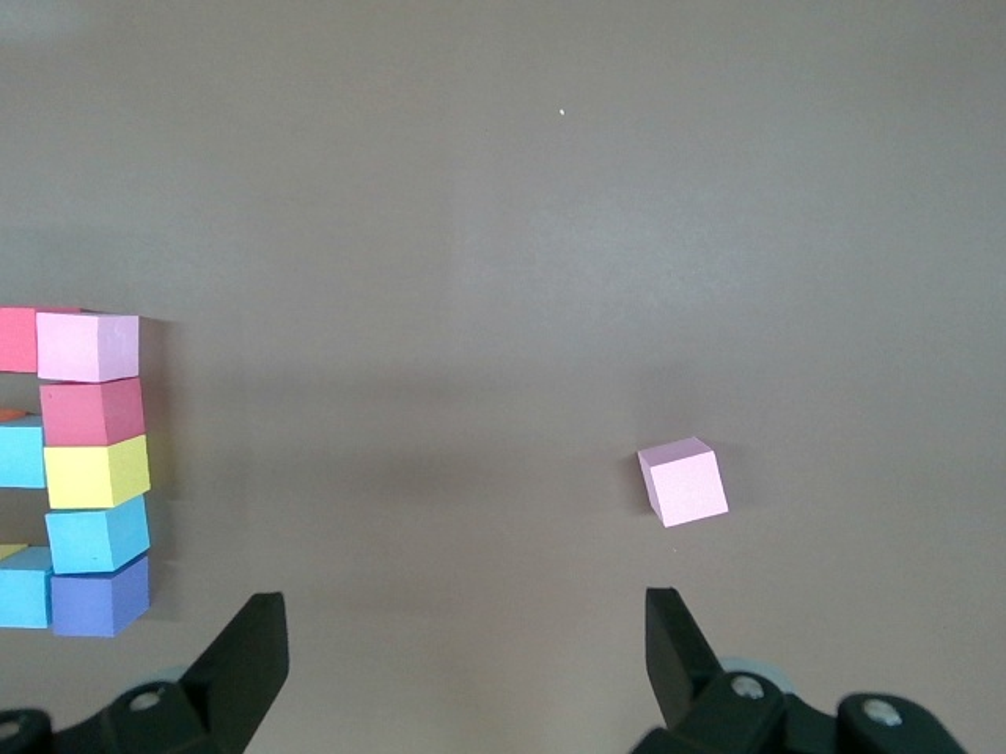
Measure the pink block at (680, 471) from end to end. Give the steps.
Real size ≈ 7.4 cm
Opposite edges: (674, 444), (693, 520)
Apparent size = sqrt((693 - 674)^2 + (520 - 444)^2) = 78 px
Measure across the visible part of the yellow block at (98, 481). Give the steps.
Real size ≈ 5.7 cm
Opposite edges: (94, 448), (102, 507)
Apparent size = sqrt((102 - 94)^2 + (507 - 448)^2) = 60 px
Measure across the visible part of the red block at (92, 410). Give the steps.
Real size ≈ 5.8 cm
Opposite edges: (90, 384), (95, 445)
Apparent size = sqrt((95 - 90)^2 + (445 - 384)^2) = 61 px
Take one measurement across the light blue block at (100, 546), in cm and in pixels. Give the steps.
Real size ≈ 6.0 cm
Opposite edges: (94, 511), (105, 572)
Apparent size = sqrt((105 - 94)^2 + (572 - 511)^2) = 62 px
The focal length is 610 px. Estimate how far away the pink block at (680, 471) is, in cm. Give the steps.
Depth = focal length * real size / apparent size = 610 * 7.4 / 78 = 57.9 cm
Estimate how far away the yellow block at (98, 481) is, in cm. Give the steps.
Depth = focal length * real size / apparent size = 610 * 5.7 / 60 = 58.0 cm
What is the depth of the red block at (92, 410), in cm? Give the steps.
Depth = focal length * real size / apparent size = 610 * 5.8 / 61 = 58.0 cm
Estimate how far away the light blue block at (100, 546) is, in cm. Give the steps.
Depth = focal length * real size / apparent size = 610 * 6.0 / 62 = 59.0 cm
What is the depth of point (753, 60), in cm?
56.9
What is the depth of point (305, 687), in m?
0.657
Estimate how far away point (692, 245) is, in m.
0.591
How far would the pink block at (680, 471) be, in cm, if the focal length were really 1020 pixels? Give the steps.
Depth = focal length * real size / apparent size = 1020 * 7.4 / 78 = 96.8 cm
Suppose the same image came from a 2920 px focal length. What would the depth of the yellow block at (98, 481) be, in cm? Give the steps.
Depth = focal length * real size / apparent size = 2920 * 5.7 / 60 = 277.4 cm
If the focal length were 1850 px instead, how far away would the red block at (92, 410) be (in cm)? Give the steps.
Depth = focal length * real size / apparent size = 1850 * 5.8 / 61 = 175.9 cm
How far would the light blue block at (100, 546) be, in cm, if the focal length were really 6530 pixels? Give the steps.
Depth = focal length * real size / apparent size = 6530 * 6.0 / 62 = 631.9 cm
